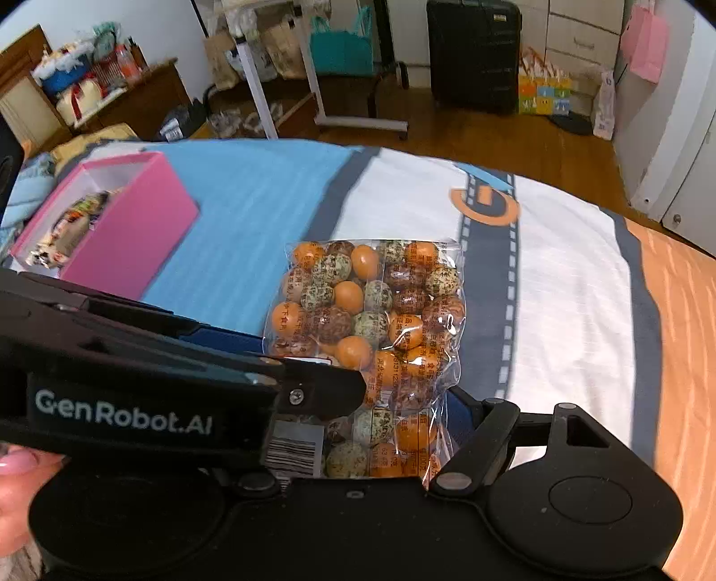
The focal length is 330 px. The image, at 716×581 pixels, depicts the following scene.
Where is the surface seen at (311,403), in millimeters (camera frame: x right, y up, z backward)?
(-13, -28, -99)

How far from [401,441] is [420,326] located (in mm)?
47

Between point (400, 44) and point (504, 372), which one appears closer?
point (504, 372)

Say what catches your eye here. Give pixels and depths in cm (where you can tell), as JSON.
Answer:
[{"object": "white rack", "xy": [311, 74], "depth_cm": 100.2}, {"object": "black suitcase", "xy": [475, 54], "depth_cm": 93.2}, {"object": "pink nail", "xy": [18, 461]}, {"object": "pink box", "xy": [117, 224], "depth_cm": 28.0}]

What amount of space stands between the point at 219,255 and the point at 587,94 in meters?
1.635

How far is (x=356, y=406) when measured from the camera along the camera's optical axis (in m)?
0.117

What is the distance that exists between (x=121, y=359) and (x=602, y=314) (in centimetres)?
32.2

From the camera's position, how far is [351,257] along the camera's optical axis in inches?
5.90

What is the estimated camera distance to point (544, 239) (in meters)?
0.294

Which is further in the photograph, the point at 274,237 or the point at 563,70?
the point at 563,70

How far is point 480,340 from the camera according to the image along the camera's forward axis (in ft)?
0.825

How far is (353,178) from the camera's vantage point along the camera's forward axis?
38.0 cm

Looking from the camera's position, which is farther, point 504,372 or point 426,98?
point 426,98

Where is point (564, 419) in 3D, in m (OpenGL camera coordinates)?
(0.059, -0.031, -0.077)

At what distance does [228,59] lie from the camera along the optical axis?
1.199 metres

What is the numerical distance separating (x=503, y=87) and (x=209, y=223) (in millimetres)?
1279

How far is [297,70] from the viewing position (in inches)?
46.00

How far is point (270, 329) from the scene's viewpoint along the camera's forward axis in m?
0.145
